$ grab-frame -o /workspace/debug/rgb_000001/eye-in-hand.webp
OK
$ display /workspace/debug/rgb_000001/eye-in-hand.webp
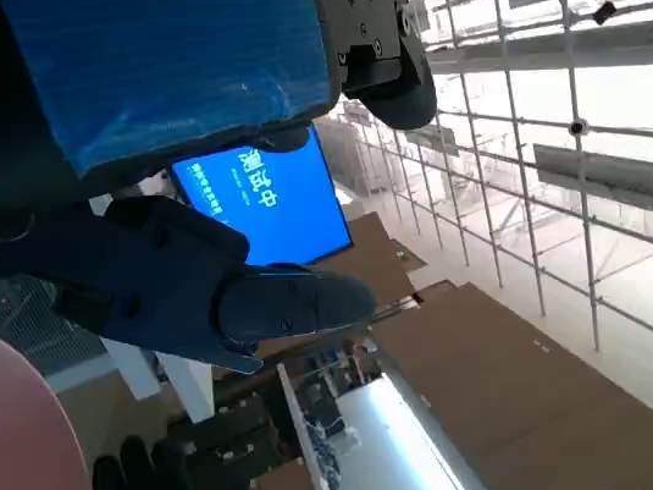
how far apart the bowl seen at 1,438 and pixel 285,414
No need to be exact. 296 cm.
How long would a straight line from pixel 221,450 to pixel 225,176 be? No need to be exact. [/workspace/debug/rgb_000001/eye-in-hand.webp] 223 cm.
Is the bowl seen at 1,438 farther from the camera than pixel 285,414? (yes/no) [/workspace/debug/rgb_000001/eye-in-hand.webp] No.
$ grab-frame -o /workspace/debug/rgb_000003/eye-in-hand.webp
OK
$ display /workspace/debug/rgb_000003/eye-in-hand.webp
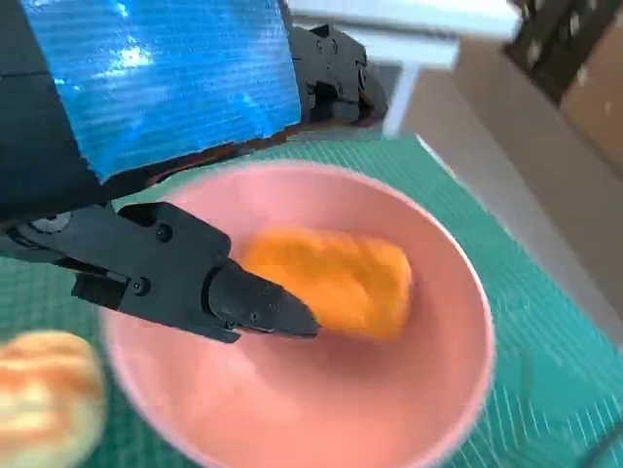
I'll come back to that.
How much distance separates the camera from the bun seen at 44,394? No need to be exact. 18 cm.
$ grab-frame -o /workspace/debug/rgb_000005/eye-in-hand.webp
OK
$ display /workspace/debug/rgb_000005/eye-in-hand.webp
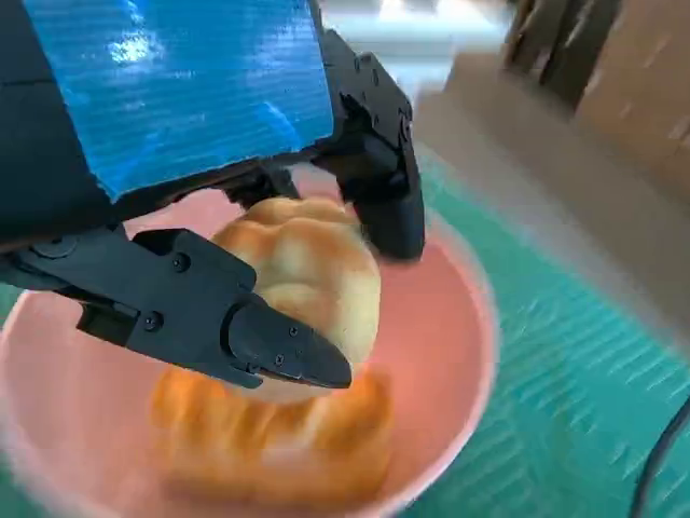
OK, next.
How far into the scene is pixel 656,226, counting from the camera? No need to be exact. 169 cm.
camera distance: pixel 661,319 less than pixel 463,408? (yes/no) No.
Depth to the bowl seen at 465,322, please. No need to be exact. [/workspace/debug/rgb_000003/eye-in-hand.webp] 21 cm.
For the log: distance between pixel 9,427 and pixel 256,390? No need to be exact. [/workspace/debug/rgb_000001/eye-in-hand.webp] 315 cm.
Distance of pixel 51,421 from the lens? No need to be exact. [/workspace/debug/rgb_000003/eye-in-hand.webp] 18 cm.
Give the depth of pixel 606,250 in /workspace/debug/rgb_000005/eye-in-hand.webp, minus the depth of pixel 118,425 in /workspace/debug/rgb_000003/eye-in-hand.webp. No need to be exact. 132 cm.
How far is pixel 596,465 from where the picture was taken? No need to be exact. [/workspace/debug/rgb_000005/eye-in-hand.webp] 23 cm.
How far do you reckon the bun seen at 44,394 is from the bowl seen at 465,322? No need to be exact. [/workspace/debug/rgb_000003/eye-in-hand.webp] 22 cm.
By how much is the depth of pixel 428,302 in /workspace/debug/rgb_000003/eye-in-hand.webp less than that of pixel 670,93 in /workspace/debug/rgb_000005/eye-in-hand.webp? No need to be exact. 161 cm.
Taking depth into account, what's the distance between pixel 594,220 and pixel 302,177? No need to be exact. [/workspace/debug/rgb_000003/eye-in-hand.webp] 185 cm.
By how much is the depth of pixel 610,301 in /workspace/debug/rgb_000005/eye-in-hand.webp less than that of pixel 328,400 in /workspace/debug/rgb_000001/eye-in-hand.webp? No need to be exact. 293 cm.
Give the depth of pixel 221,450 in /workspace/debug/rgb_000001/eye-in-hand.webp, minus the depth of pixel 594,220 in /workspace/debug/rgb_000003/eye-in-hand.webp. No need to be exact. 126 cm.
